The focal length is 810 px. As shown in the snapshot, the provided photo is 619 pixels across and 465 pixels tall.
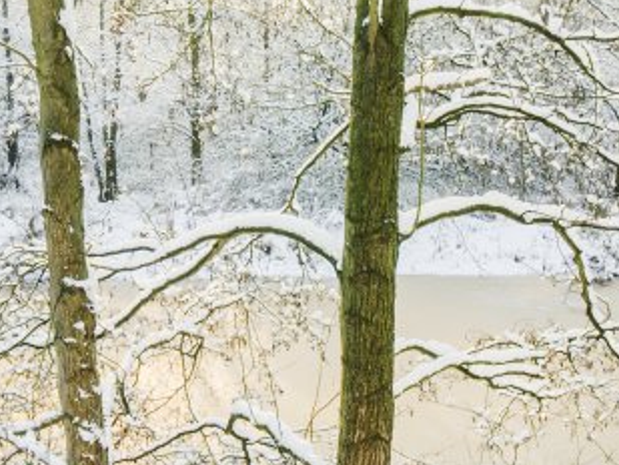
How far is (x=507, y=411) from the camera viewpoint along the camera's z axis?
5.25m

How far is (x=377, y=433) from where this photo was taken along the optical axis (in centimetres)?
432

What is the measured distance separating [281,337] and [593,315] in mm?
2102

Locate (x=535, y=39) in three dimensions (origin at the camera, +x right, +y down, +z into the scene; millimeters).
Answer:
(1253, -1077, 5054)

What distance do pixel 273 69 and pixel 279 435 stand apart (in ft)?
14.2

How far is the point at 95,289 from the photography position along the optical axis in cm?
429

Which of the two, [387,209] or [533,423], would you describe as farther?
[533,423]

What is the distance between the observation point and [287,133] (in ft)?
70.7

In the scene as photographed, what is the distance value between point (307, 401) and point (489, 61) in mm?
4958

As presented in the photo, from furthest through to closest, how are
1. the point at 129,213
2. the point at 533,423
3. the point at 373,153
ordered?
the point at 129,213, the point at 533,423, the point at 373,153

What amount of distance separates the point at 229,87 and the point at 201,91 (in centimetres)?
88

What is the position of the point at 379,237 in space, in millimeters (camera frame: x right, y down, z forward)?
(337, 39, 4262)

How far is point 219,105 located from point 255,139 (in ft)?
52.0

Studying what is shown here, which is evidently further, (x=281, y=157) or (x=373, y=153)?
(x=281, y=157)

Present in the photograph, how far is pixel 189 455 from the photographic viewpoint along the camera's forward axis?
17.2ft

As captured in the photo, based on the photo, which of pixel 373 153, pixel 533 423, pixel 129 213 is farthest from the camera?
pixel 129 213

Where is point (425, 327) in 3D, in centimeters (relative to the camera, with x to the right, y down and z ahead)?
(159, 138, 1176)

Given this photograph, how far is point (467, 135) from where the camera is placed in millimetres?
4551

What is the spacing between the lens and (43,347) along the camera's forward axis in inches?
174

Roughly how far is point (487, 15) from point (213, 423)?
106 inches

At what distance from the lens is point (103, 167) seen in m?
24.1

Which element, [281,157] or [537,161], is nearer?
[537,161]

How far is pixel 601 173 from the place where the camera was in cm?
481
